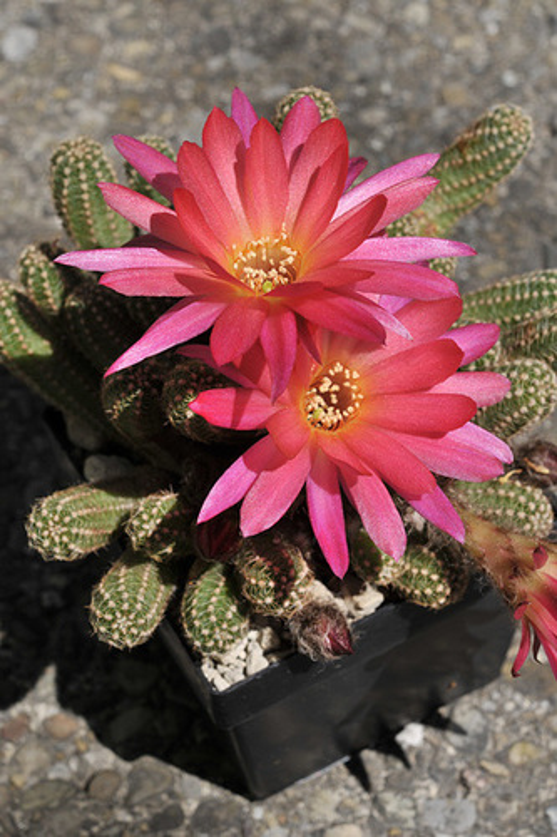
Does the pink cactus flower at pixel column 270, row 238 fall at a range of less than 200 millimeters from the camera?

no

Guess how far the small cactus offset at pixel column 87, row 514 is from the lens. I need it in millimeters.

329 millimeters

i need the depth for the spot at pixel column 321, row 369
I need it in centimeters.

29.6 centimeters

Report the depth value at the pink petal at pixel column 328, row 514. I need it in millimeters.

283 millimeters

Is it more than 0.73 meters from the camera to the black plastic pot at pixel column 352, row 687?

no

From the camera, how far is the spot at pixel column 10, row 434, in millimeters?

470 millimeters

